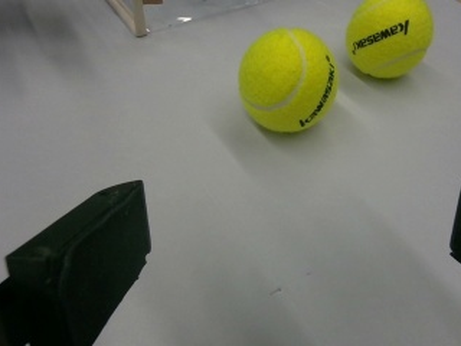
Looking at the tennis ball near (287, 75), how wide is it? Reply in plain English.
Measured across, the tennis ball near (287, 75) comes to 61mm.
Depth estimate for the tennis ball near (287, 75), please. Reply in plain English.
The tennis ball near (287, 75) lies at roughly 180mm from the camera.
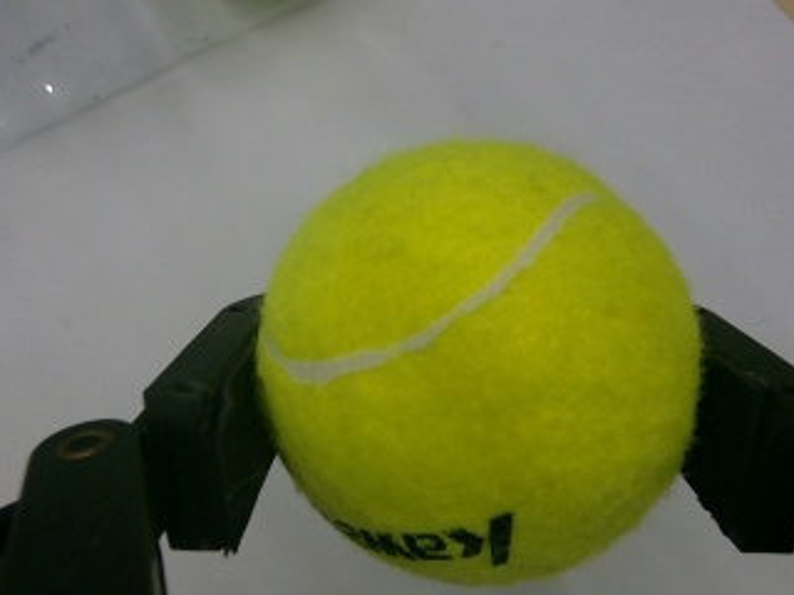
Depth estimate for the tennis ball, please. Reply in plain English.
The tennis ball lies at roughly 60mm from the camera.
